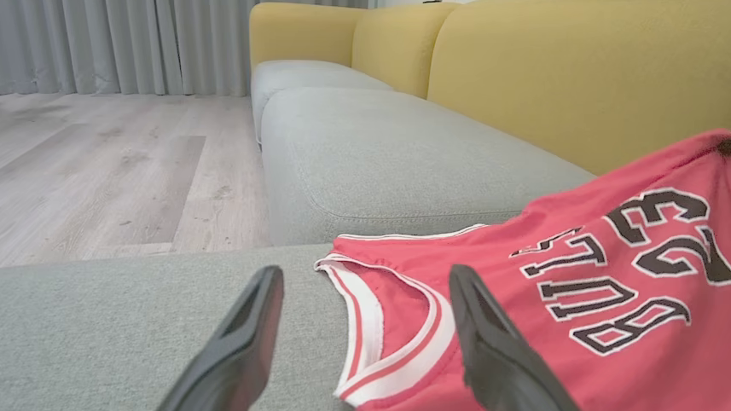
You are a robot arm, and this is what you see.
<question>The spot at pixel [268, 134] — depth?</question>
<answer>113 centimetres</answer>
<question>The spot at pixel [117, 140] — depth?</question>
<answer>200 centimetres</answer>
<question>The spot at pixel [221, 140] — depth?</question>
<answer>210 centimetres</answer>
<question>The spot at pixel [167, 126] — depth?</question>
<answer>229 centimetres</answer>
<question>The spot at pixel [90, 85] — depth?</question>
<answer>309 centimetres</answer>
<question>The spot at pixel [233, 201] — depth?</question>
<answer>139 centimetres</answer>
